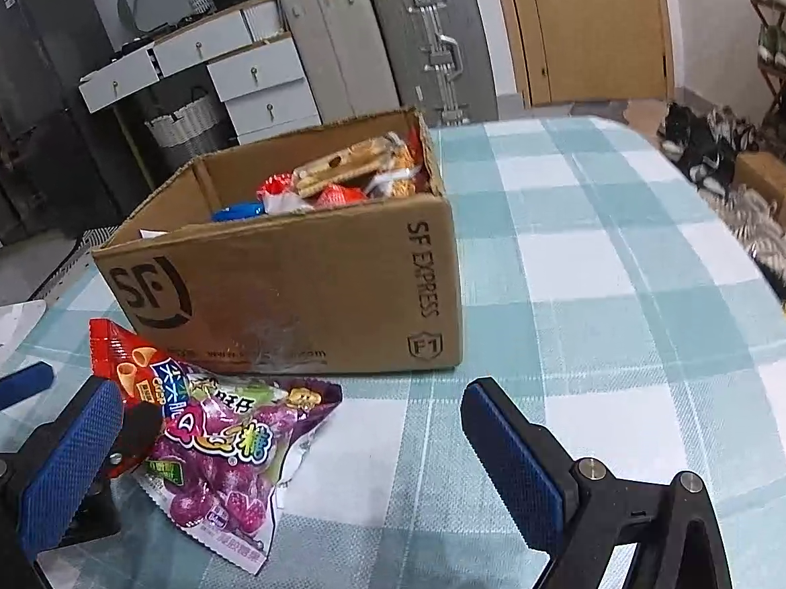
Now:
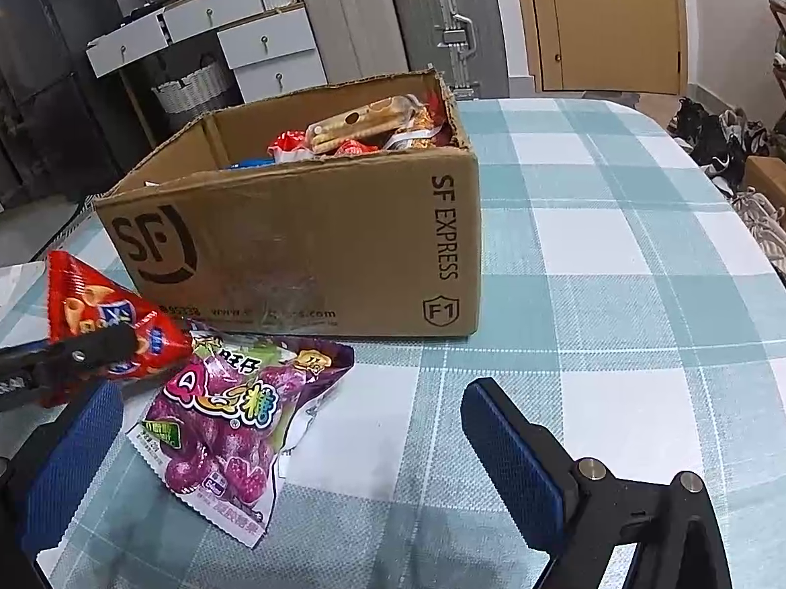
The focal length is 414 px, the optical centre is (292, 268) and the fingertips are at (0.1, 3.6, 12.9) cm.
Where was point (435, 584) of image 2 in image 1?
out of view
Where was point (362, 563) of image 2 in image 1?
[357, 585]
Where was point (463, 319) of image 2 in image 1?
[447, 352]
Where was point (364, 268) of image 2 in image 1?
[349, 310]
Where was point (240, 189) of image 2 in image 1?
[229, 240]
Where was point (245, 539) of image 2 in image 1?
[248, 567]
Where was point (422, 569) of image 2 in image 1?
[415, 588]
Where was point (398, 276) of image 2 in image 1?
[383, 315]
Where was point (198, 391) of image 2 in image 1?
[197, 431]
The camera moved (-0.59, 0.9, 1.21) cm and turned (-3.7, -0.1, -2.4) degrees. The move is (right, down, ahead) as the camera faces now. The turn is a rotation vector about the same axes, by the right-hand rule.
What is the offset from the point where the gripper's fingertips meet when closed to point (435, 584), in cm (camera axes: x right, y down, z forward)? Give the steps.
In image 1: out of view, so can't triangulate
Estimated depth ≈ 12.2 cm
Right of the camera ≈ 5.7 cm
Down from the camera ≈ 12.7 cm
From the fingertips = (right, down, depth) − fingertips = (5.7, 12.7, 12.2) − (0.1, 3.6, 12.9) = (5.6, 9.1, -0.7) cm
Between the fingers? no
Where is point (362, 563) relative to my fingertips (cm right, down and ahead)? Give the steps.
In image 1: (357, 585)
Lens distortion: too large to triangulate
Estimated depth ≈ 13.9 cm
Right of the camera ≈ 2.9 cm
Down from the camera ≈ 12.4 cm
From the fingertips = (right, down, depth) − fingertips = (2.9, 12.4, 13.9) − (0.1, 3.6, 12.9) = (2.8, 8.8, 1.0) cm
Between the fingers? no
